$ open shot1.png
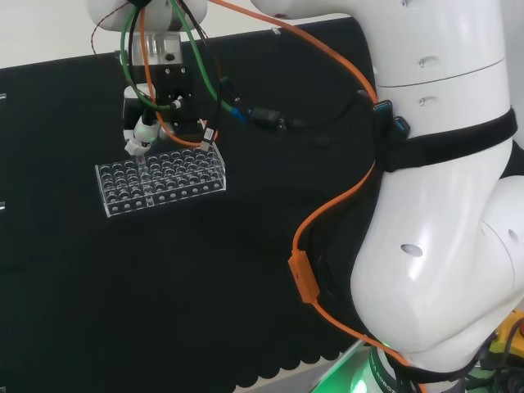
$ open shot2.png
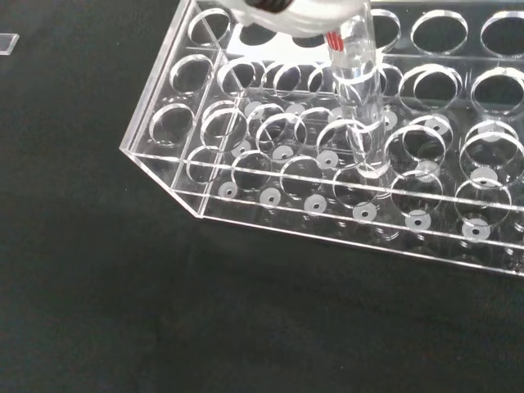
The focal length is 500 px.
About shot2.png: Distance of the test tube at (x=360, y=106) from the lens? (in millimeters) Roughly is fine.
184 millimeters.
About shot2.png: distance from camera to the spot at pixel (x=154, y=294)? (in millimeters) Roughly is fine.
253 millimeters.
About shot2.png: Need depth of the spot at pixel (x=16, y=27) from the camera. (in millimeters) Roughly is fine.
376 millimeters.
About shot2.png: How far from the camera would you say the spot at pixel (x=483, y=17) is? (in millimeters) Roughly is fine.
186 millimeters.
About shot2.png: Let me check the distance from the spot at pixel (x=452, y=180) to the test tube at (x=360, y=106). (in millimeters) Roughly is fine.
73 millimeters.
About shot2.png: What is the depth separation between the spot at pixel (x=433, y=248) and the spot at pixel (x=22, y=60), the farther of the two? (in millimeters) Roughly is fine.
136 millimeters.
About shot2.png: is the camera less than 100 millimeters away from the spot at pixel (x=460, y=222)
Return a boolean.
False
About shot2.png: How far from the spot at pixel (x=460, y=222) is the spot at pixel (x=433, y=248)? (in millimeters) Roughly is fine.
16 millimeters.
